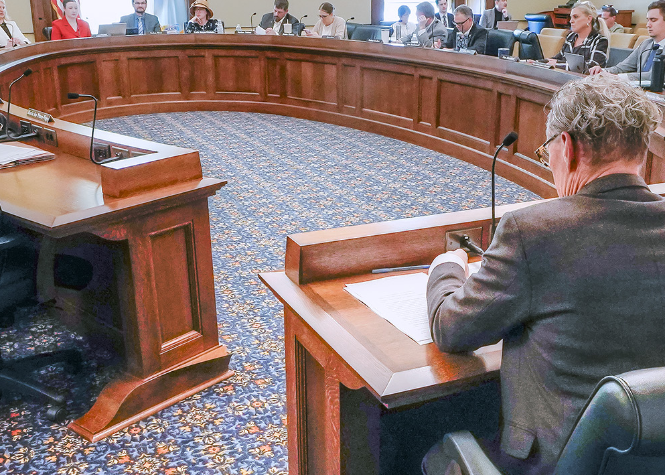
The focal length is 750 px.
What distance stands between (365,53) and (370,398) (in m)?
5.45

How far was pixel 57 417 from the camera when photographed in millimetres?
2413

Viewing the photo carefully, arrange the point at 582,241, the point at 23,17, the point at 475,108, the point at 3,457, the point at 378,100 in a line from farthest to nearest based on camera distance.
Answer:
1. the point at 23,17
2. the point at 378,100
3. the point at 475,108
4. the point at 3,457
5. the point at 582,241

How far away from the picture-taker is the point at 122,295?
243 cm

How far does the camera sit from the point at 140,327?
2.41 m

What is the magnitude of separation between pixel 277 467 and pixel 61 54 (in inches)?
228

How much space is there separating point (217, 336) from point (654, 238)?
1.81 m

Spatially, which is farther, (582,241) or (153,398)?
(153,398)

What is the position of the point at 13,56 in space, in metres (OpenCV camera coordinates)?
(-2.58, -1.46, 5.94)

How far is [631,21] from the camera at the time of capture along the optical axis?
33.8 feet

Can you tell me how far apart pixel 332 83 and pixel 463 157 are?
185cm

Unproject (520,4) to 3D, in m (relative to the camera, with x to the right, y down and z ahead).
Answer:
(2.70, -3.36, 10.99)

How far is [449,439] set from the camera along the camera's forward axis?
127 centimetres

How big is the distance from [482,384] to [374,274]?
0.35 meters

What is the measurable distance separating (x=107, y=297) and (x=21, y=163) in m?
0.60

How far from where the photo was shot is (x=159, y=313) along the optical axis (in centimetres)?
246

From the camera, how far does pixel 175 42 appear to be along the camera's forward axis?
7687mm

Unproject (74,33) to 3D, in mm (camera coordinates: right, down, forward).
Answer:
(-2748, -2174, 7861)

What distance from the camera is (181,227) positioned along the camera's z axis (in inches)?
96.6

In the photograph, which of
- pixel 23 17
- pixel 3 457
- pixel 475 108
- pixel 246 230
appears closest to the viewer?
pixel 3 457

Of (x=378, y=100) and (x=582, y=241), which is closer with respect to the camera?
(x=582, y=241)

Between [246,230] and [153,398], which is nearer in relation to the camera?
[153,398]

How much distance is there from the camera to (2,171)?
8.79ft
